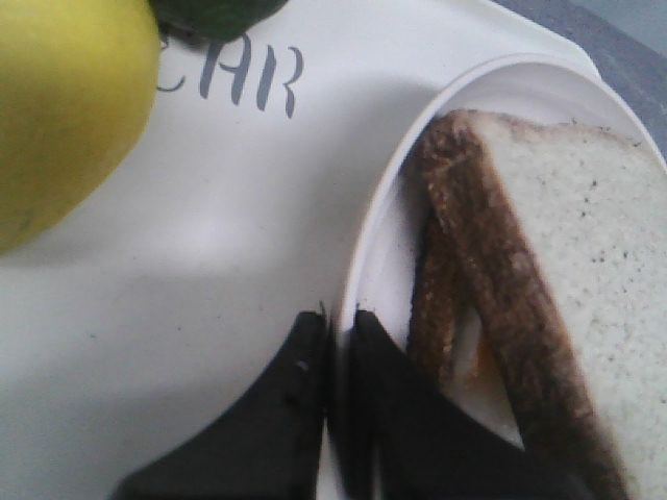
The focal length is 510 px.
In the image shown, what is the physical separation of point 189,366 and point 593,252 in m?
0.12

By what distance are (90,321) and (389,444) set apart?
0.10m

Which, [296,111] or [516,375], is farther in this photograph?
[296,111]

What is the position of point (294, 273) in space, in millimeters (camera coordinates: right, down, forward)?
(-14, 17, 185)

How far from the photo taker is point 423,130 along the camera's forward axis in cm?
14.5

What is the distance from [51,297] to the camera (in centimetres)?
13.5

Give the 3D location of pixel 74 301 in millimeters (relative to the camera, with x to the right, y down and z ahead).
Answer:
(-70, 20, 139)

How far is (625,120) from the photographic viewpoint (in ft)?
0.63

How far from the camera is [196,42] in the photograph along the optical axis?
0.591 ft

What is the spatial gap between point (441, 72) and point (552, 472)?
0.773 feet

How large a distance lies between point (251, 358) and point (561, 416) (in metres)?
0.09

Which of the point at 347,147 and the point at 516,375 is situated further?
the point at 347,147

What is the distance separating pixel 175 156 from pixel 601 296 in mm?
133

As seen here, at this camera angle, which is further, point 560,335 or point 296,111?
point 296,111

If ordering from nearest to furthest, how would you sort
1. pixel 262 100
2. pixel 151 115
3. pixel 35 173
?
pixel 35 173, pixel 151 115, pixel 262 100

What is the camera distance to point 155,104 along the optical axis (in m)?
0.17

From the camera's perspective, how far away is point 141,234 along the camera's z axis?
0.504ft

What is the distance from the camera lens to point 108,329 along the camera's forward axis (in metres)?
0.14

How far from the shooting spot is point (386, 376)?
88 millimetres

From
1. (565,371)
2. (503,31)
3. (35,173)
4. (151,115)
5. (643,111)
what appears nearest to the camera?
(35,173)

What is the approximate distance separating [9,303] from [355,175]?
0.13 metres

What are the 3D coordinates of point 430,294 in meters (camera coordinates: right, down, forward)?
(0.029, 0.020, 0.152)

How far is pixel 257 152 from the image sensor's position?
0.613ft
